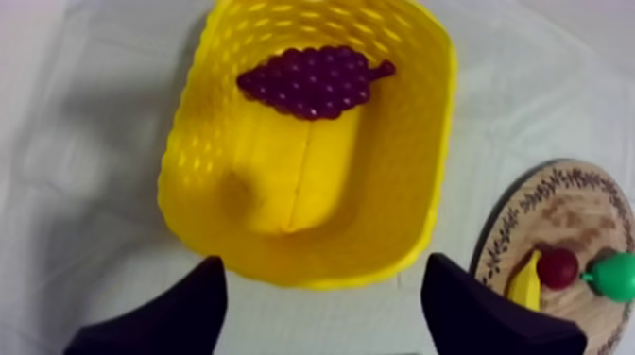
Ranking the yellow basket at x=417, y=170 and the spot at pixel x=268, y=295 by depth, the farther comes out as the spot at pixel x=268, y=295.
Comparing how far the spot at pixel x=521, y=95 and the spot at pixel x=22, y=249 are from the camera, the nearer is the spot at pixel x=22, y=249.
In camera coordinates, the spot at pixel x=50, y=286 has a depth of 12 inches.
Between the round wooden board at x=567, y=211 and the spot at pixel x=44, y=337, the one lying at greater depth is the round wooden board at x=567, y=211.
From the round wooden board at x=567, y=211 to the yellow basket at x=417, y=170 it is 10 inches.
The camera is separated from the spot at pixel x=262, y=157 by 14 inches.
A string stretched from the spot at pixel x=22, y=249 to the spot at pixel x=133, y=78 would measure 9 inches.
